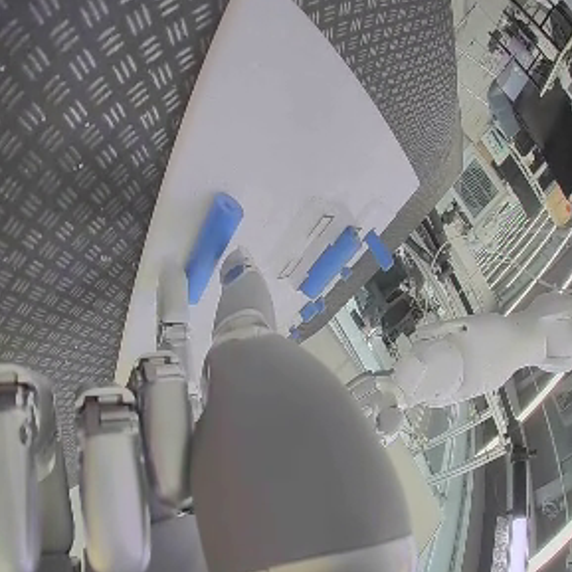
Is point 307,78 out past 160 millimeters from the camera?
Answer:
No
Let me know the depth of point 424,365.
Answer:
It's 421 millimeters away.
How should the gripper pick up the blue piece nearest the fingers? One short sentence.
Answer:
Grip it gently around its sides near the middle so it doesn't roll away.
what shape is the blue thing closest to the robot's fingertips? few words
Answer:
A long cylinder
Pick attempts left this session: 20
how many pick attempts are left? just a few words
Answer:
20 pick attempts
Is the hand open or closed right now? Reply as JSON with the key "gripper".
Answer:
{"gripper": "open"}
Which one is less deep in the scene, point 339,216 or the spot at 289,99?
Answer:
Closer: the spot at 289,99
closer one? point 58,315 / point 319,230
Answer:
point 58,315
